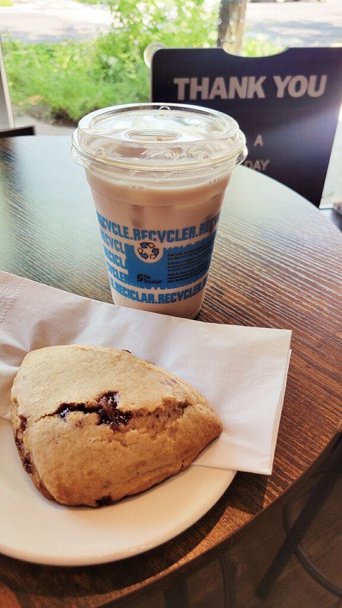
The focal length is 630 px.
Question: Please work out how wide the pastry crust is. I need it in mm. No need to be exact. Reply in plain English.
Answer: My estimate is 99 mm.

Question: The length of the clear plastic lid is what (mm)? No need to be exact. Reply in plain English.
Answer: Around 101 mm long.

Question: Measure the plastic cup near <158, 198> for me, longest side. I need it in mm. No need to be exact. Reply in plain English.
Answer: Roughly 120 mm at its longest.

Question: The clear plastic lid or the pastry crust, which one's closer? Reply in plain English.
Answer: Looks like the pastry crust.

